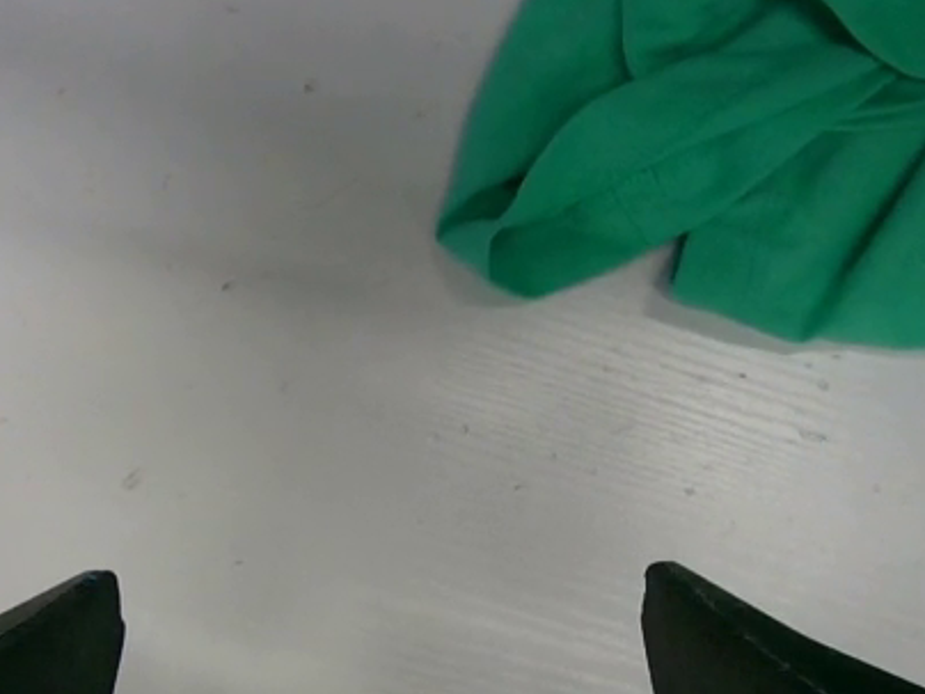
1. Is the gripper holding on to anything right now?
No, nothing
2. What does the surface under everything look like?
It is a pale, whitish surface with faint grain-like lines and small dark specks.
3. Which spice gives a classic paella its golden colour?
Saffron
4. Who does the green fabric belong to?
I can't tell from the photo who owns it.
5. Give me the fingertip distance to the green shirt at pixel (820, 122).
About 17.8 cm from the green shirt at pixel (820, 122).
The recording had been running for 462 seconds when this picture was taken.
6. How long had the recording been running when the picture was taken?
462 seconds
